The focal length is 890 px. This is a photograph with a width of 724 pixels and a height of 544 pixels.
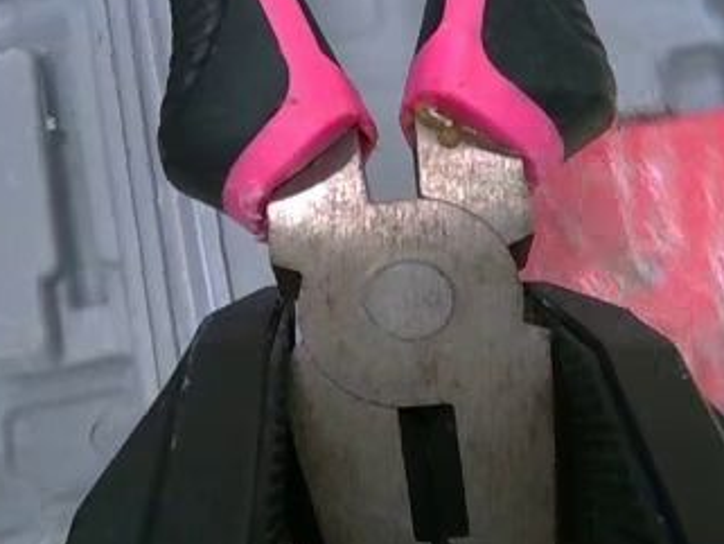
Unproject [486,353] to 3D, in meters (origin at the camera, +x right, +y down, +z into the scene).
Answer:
(0.011, 0.007, 0.081)

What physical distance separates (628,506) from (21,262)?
0.134 m

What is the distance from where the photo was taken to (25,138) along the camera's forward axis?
17.0 centimetres

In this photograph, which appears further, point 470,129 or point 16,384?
point 16,384

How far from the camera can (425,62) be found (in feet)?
0.263

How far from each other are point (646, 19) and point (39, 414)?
138 millimetres

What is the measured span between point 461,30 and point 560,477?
0.041 meters

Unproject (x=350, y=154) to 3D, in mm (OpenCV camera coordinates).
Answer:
(-1, -11, 82)

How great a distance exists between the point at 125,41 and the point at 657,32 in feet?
0.340

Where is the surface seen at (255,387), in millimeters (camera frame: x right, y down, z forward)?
(-9, 10, 74)

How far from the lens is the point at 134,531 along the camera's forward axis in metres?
0.062

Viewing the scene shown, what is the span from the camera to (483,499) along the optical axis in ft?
0.259

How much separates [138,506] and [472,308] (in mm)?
35

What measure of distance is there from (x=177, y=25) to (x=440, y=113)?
0.094 feet

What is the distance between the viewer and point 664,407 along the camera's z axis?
0.069 metres

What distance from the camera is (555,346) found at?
0.269 feet

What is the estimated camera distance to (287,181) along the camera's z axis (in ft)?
0.265

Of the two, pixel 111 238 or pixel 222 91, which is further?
pixel 111 238

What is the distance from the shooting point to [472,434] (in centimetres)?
8.0

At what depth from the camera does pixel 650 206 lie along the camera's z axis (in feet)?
0.526
